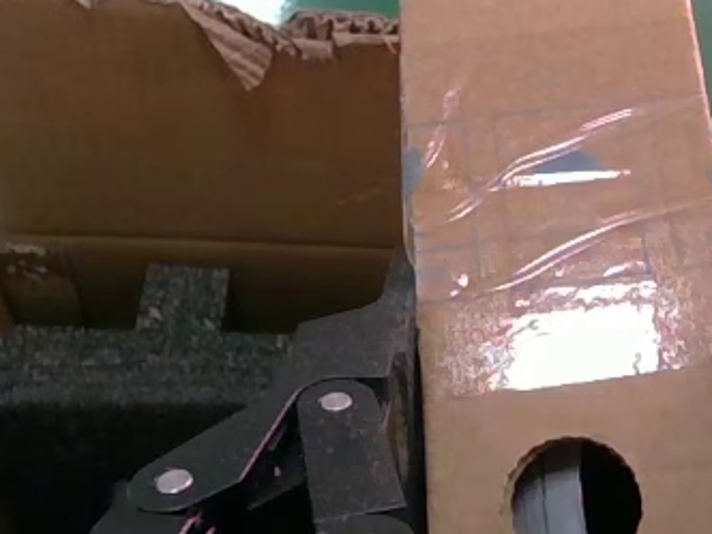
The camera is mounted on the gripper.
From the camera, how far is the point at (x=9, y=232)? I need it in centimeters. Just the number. 48.0
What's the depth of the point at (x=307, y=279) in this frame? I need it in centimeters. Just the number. 51.4
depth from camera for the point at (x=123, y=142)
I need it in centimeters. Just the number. 43.3
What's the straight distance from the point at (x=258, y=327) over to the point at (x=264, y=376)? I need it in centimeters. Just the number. 8.7
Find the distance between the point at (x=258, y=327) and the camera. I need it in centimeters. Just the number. 54.0
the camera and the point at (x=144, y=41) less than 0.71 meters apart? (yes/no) Yes.
